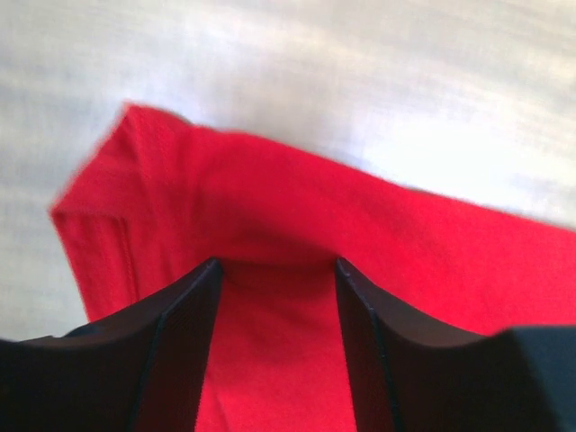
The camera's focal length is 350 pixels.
From the camera, how far is the surface at 396,336 in inches?
Depth: 2.7 inches.
Could you tell me how far apart the surface at 361,331 and the surface at 391,256 really are in inches?
Estimated: 2.6 inches.
I want to know how far the surface at 515,78 is from the surface at 84,98. Report lengths in inches.
About 6.9 inches.
